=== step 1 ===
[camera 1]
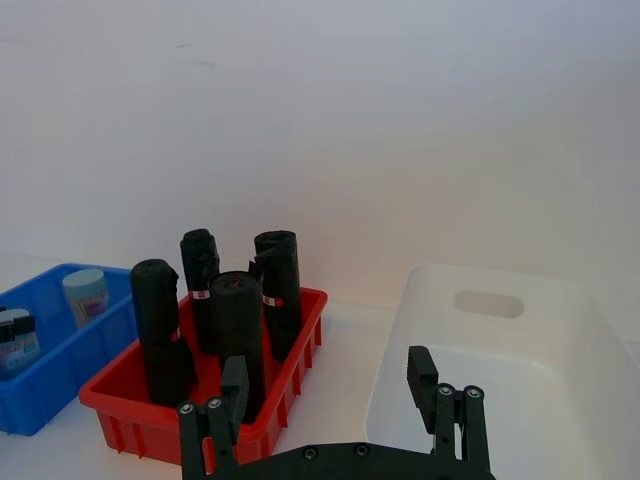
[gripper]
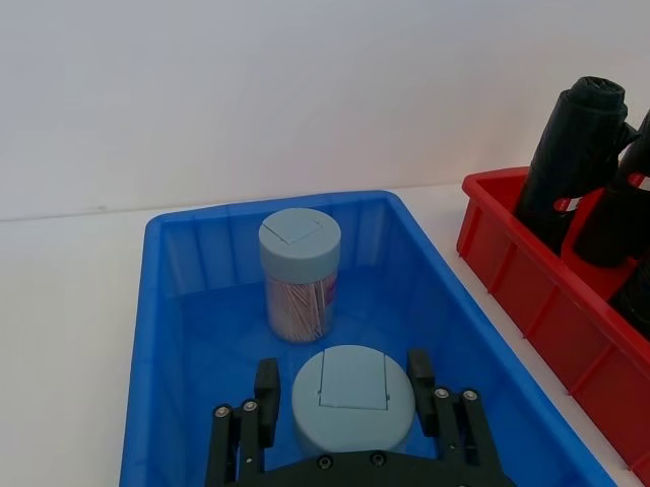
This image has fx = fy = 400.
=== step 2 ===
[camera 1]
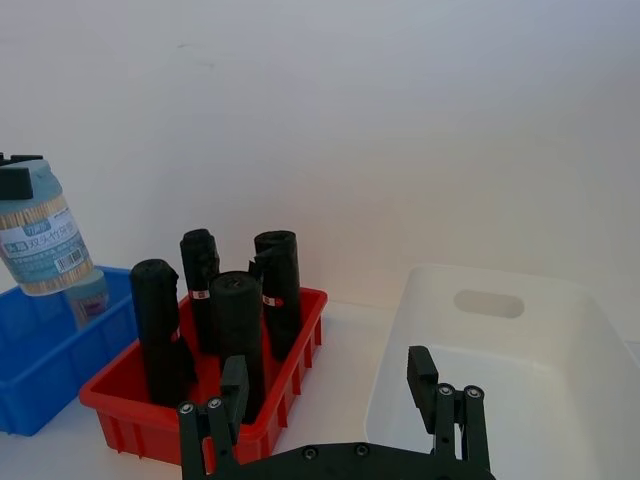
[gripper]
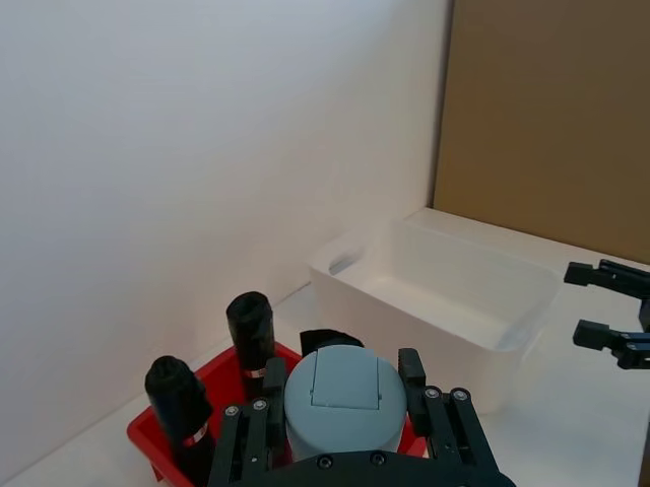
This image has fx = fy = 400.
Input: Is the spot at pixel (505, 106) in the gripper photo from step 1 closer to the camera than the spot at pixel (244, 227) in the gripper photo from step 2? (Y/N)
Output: Y
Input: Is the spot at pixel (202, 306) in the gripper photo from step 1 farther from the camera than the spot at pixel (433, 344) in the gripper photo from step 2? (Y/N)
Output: N
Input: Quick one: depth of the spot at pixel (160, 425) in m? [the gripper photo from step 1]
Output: 0.172 meters
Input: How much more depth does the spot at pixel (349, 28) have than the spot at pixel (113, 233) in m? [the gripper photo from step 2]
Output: 0.193 meters
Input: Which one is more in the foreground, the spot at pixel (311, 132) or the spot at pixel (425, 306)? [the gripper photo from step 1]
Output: the spot at pixel (425, 306)
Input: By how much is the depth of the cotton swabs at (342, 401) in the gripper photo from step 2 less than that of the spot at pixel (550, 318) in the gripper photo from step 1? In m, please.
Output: 0.104 meters
